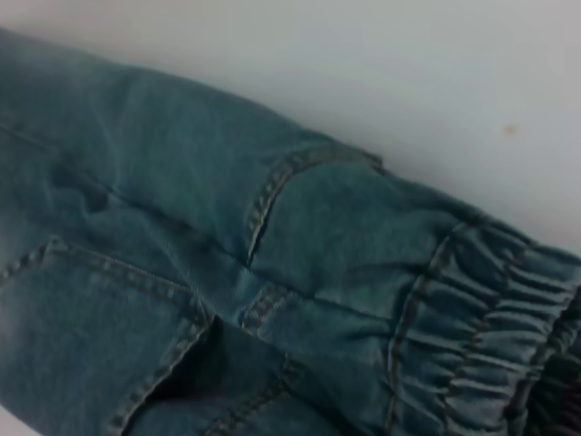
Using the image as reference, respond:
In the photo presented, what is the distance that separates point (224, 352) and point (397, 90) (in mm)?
145

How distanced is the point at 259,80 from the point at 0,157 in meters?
0.14

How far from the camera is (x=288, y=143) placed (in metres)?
0.25

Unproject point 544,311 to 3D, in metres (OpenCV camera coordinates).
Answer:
(0.075, 0.028, 0.187)

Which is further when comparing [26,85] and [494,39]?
[26,85]

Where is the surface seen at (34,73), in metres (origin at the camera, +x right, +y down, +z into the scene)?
(-0.144, -0.082, 0.366)

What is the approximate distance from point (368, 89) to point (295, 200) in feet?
0.32

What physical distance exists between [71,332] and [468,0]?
0.23 meters

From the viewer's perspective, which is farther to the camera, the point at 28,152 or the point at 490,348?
the point at 28,152

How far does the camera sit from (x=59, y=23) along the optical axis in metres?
0.47

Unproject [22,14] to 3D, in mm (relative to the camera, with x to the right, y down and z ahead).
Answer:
(-205, -156, 499)

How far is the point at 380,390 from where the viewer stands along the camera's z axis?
20.7 cm

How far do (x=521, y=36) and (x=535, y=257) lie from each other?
12.9 centimetres

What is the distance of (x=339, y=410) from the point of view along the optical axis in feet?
0.73

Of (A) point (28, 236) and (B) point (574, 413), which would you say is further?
(A) point (28, 236)

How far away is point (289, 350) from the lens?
8.87 inches

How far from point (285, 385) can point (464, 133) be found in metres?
0.13

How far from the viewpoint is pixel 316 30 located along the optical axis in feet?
1.11

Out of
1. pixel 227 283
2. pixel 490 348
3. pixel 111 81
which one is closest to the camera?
pixel 490 348

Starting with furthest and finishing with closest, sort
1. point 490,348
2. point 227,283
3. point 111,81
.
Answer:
1. point 111,81
2. point 227,283
3. point 490,348

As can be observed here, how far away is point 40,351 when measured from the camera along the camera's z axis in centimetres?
27.5

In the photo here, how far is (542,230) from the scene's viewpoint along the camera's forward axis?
244mm

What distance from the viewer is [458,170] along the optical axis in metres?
0.27
